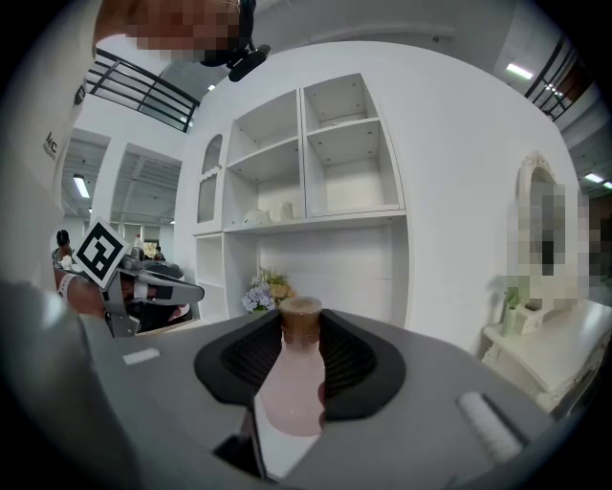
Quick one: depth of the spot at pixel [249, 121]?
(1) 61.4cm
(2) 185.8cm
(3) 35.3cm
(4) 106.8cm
(1)
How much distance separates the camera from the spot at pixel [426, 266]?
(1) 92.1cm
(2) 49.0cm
(2)
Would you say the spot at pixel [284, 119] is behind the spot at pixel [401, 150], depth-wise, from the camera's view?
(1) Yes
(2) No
(1)
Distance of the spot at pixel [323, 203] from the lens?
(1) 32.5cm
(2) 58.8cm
(2)
